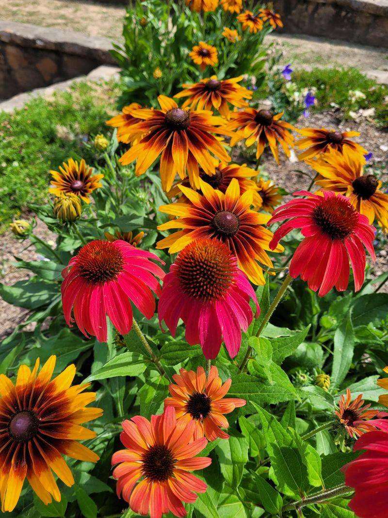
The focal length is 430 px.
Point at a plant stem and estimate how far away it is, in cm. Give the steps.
Pixel: (268, 316)
Opposite edges: (239, 369), (289, 275)
Size in pixels = √((289 − 239)² + (369 − 275)²) = 106 px
Actual size ≈ 8.4 cm
Depth = focal length × actual size / size in pixels = 430 × 8.4 / 106 = 34.1 cm
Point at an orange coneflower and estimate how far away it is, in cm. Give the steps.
Pixel: (221, 225)
Opposite edges: (162, 205), (281, 250)
Size in pixels = √((281 − 162)² + (250 − 205)²) = 127 px
Actual size ≈ 10.6 cm
Depth = focal length × actual size / size in pixels = 430 × 10.6 / 127 = 35.9 cm
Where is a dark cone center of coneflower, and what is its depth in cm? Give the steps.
Pixel: (205, 270)
Opposite edges: (203, 239), (207, 300)
Size in pixels = √((207 − 203)² + (300 − 239)²) = 61 px
Actual size ≈ 4.0 cm
Depth = focal length × actual size / size in pixels = 430 × 4.0 / 61 = 28.2 cm
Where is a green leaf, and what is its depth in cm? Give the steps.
Pixel: (342, 352)
Opposite edges: (336, 386), (348, 314)
Size in pixels = √((348 − 336)² + (386 − 314)²) = 73 px
Actual size ≈ 8.3 cm
Depth = focal length × actual size / size in pixels = 430 × 8.3 / 73 = 48.9 cm
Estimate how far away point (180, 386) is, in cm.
32.8
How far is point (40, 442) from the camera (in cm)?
30.0
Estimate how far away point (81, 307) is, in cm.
30.8
